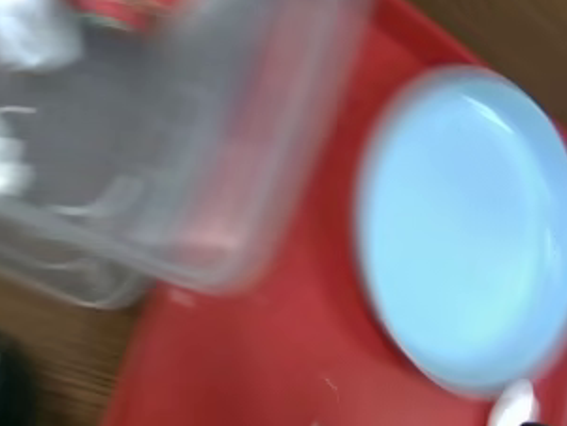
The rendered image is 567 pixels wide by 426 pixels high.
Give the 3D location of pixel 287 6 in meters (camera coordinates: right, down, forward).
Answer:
(0.001, -0.105, 0.318)

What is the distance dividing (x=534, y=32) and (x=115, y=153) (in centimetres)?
31.3

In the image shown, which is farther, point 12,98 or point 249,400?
point 249,400

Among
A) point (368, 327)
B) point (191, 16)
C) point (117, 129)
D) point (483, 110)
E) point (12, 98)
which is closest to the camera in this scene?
point (12, 98)

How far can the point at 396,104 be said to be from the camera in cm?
36.5

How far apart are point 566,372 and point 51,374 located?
0.332m

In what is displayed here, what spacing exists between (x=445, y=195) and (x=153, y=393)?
20.8 centimetres

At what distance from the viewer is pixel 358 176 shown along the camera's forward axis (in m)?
0.346

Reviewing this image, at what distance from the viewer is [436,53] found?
1.243ft

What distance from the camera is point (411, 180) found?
14.29 inches

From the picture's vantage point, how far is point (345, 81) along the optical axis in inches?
13.65

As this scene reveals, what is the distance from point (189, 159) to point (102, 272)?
6.6 centimetres

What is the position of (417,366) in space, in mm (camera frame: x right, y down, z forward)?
(75, 88, 357)

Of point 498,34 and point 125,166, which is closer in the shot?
point 125,166

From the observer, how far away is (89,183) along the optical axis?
26.2cm

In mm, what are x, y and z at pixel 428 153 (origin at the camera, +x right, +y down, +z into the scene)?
(83, -34, 371)

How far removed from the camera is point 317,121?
33.3cm

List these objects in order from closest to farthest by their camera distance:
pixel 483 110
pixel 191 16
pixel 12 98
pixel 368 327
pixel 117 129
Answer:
pixel 12 98 < pixel 117 129 < pixel 191 16 < pixel 368 327 < pixel 483 110

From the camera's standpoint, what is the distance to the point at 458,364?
14.40 inches

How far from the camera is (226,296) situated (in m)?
0.297

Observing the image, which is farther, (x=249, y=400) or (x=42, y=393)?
(x=249, y=400)

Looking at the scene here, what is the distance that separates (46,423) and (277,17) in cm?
22.2

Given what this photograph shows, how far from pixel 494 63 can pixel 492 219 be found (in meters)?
0.103
